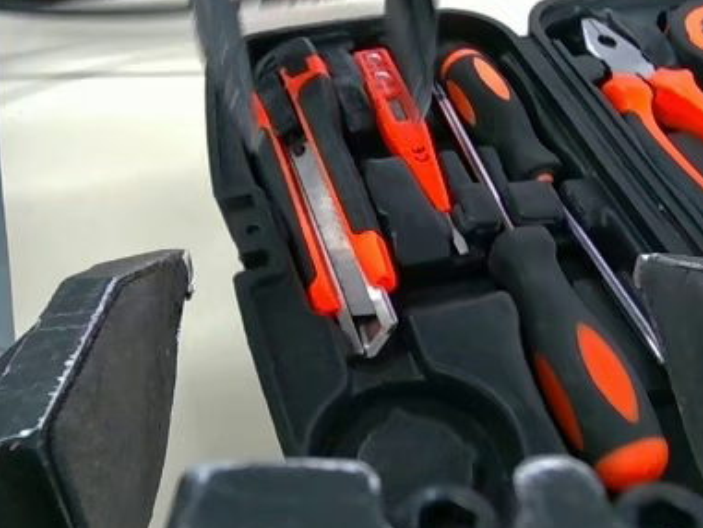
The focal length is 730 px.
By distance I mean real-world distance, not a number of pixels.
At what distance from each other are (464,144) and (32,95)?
20.3 centimetres

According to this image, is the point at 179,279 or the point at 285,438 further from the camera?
the point at 285,438

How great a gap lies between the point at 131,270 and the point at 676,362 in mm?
69

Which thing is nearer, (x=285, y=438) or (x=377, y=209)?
(x=285, y=438)

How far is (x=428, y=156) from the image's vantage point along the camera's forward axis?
27.4 centimetres

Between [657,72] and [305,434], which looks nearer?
[305,434]

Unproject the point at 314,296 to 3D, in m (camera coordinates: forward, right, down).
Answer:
(0.230, -0.012, 0.010)

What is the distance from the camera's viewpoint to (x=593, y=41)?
32.2 centimetres

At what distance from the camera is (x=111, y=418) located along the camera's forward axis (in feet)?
0.23

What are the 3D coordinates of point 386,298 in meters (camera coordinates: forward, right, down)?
(0.229, 0.011, 0.011)

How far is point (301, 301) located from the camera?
22.9 centimetres

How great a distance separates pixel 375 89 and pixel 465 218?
7.4cm

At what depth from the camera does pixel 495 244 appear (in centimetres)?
24.3

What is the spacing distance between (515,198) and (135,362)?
0.20 metres

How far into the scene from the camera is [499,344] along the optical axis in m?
0.21

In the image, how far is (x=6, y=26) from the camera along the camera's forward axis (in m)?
0.37

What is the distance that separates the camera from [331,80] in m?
0.29

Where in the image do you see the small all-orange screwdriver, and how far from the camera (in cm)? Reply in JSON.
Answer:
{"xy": [403, 126], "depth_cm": 28.0}
